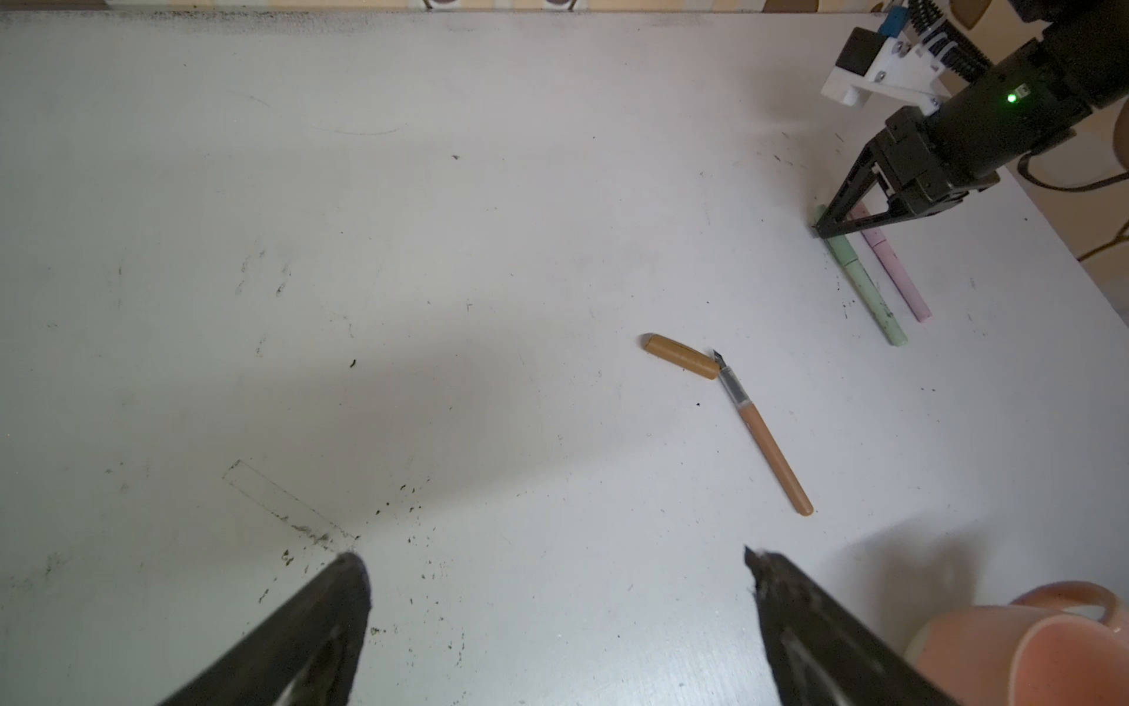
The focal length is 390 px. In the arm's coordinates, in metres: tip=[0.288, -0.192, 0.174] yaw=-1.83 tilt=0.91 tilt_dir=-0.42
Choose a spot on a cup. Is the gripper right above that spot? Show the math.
Cup: at (982, 655)
Where the gripper would land: (507, 560)
Gap right in the image ≈ 0.245 m
Gap up in the image ≈ -0.045 m
Image right, in the arm's axes = (cos(yaw), sin(yaw)) = (cos(-1.83), sin(-1.83)) = (-0.256, -0.967)
Image up, in the arm's axes = (-sin(yaw), cos(yaw)) = (0.967, -0.256)
Move = gap right · image right + gap up · image up = 0.245 · (-0.256, -0.967) + (-0.045) · (0.967, -0.256) = (-0.106, -0.225) m
New position = tip + move = (0.288, -0.192) + (-0.106, -0.225) = (0.182, -0.417) m
Length of the move = √((-0.106)² + (-0.225)²) = 0.249 m
Lined up (within 0.02 m)? 0.249 ≥ 0.02, so no
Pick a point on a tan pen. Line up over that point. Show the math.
Tan pen: at (747, 408)
Where the gripper would land: (507, 560)
Gap right in the image ≈ 0.173 m
Gap up in the image ≈ 0.093 m
Image right, in the arm's axes = (cos(yaw), sin(yaw)) = (cos(-1.83), sin(-1.83)) = (-0.256, -0.967)
Image up, in the arm's axes = (-sin(yaw), cos(yaw)) = (0.967, -0.256)
Move = gap right · image right + gap up · image up = 0.173 · (-0.256, -0.967) + 0.093 · (0.967, -0.256) = (0.046, -0.191) m
New position = tip + move = (0.288, -0.192) + (0.046, -0.191) = (0.334, -0.383) m
Length of the move = √(0.046² + (-0.191)²) = 0.196 m
Lined up before moving (within 0.02 m)? 0.196 ≥ 0.02, so no
